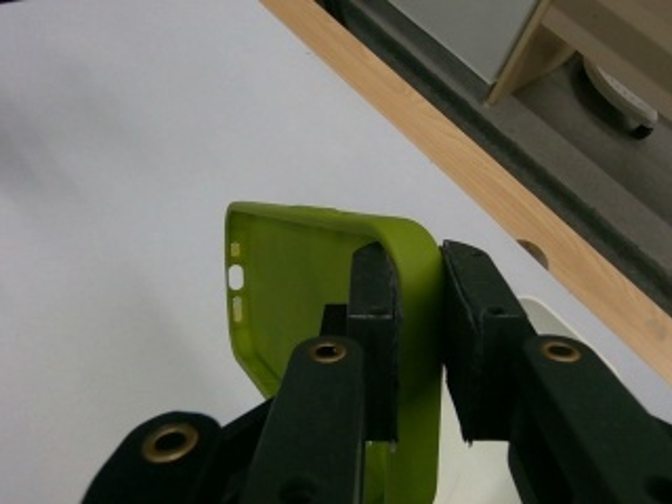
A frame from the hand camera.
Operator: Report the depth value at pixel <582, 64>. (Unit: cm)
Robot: 184cm
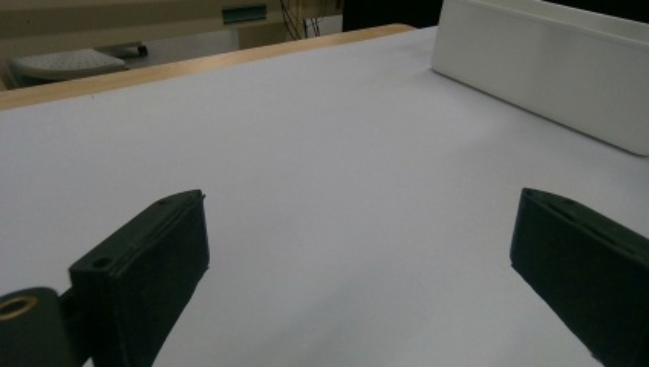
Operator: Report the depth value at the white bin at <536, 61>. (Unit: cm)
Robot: 35cm
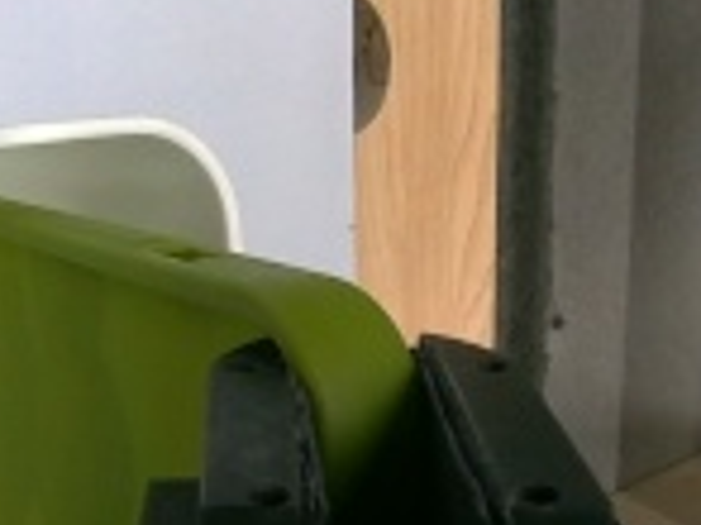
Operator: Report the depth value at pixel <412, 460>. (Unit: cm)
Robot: 9cm
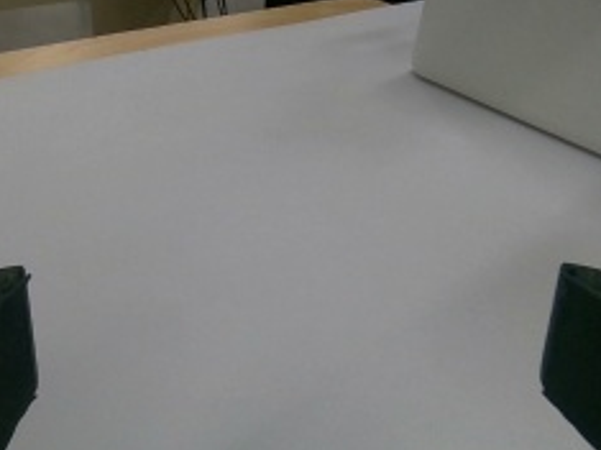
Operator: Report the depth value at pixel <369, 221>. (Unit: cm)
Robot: 30cm
